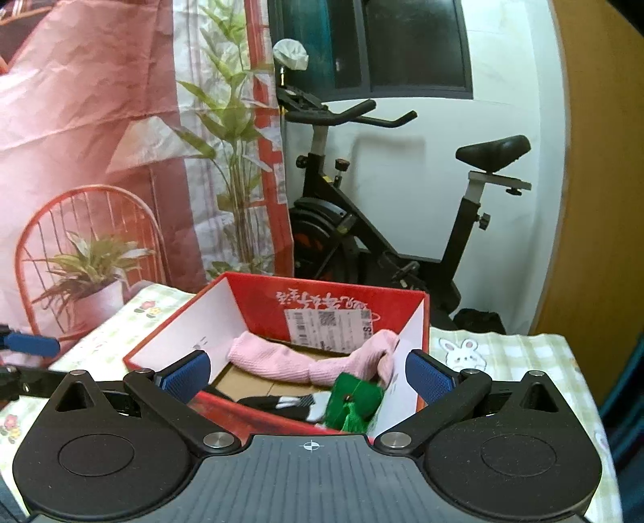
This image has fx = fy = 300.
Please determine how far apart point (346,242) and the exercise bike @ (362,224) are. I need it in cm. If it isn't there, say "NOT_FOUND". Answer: Roughly 9.8 centimetres.
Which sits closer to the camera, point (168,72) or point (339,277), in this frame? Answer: Point (168,72) sits closer.
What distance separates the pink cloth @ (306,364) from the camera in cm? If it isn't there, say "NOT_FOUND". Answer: 40.7 centimetres.
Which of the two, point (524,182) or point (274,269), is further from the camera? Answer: I think point (274,269).
